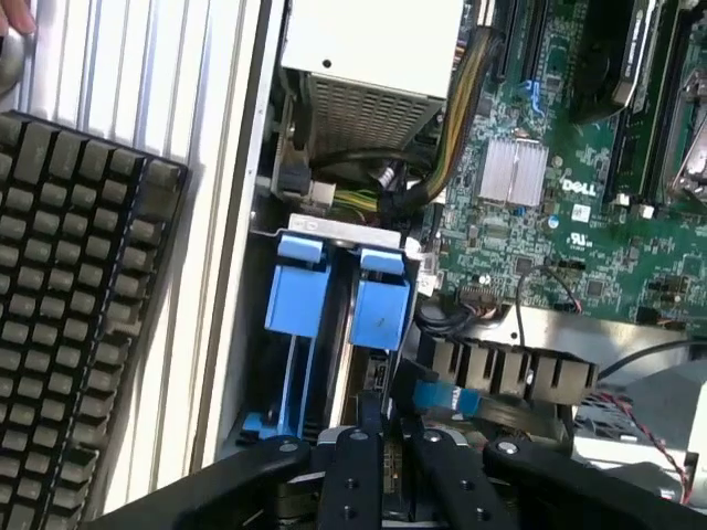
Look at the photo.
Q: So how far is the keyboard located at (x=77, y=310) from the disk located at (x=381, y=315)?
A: 22.7 cm
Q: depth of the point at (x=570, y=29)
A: 30.8 cm
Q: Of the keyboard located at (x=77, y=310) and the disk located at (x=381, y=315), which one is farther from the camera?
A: the keyboard
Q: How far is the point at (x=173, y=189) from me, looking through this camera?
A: 29.6 cm
